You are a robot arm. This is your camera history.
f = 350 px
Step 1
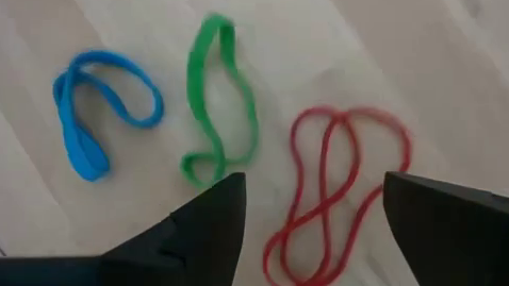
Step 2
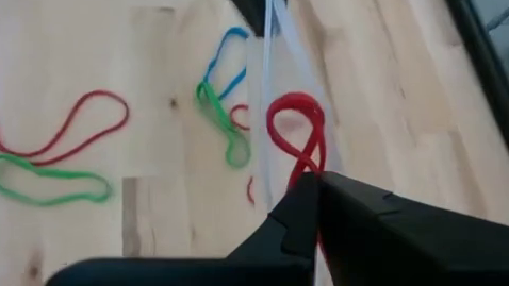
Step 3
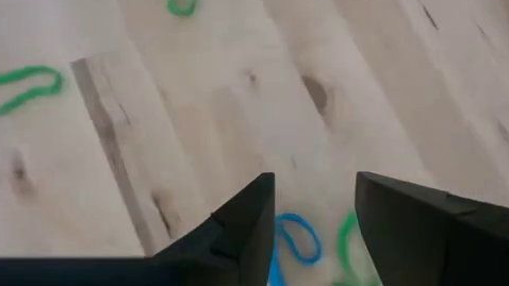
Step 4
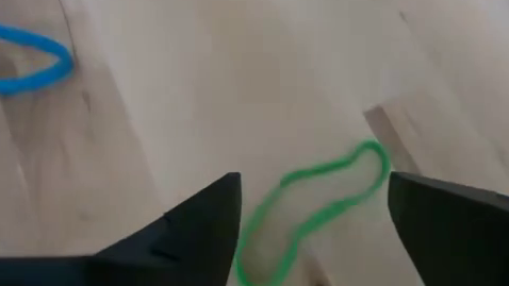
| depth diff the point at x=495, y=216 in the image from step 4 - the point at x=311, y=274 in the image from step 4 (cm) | -6 |
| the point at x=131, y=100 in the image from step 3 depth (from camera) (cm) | 22 |
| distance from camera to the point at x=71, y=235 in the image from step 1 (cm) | 13 |
